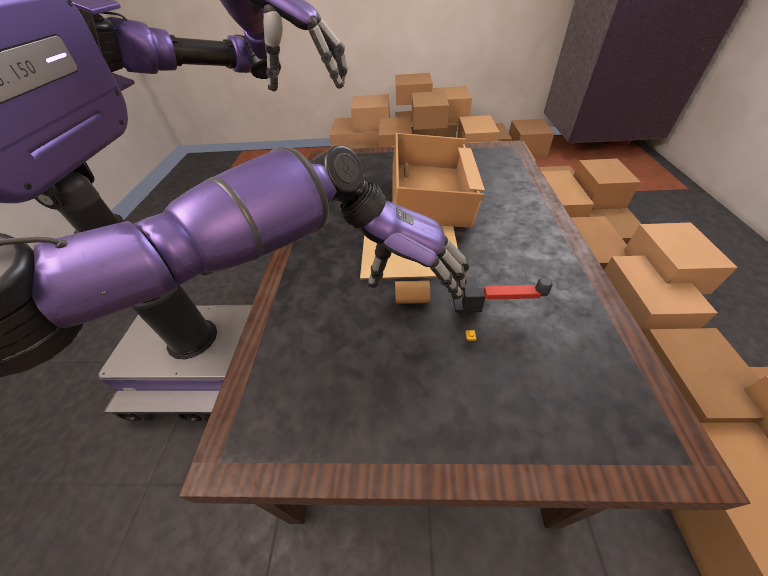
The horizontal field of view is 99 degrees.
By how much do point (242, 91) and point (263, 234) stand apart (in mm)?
3510

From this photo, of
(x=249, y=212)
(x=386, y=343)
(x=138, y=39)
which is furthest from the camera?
(x=138, y=39)

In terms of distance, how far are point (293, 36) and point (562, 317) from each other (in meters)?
3.293

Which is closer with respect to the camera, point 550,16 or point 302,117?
point 550,16

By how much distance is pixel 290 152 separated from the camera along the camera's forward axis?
0.485 meters

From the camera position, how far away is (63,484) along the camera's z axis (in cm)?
131.1

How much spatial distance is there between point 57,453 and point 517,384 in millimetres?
1890

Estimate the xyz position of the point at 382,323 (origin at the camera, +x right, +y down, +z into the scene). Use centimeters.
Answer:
(-0.4, 9.2, 84.7)

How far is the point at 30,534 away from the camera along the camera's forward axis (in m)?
1.202

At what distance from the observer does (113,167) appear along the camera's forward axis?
108.96 inches

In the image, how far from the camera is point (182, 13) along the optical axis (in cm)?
275.4

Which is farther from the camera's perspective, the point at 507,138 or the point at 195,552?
the point at 507,138

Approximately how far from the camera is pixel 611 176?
1974 mm

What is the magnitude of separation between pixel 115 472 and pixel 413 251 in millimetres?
1581

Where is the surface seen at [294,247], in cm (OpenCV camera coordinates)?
(-29.7, -13.4, 108.2)

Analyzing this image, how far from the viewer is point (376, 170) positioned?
140.9cm

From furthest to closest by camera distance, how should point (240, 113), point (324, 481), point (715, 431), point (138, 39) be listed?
point (240, 113) > point (715, 431) > point (138, 39) > point (324, 481)

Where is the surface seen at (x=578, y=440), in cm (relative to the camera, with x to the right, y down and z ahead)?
(37.6, 29.4, 62.9)

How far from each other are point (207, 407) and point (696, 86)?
3877mm

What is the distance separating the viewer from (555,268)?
3.105 ft

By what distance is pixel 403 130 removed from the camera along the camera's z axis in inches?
93.49

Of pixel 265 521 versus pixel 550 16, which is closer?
pixel 265 521

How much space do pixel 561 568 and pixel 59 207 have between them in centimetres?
182.6
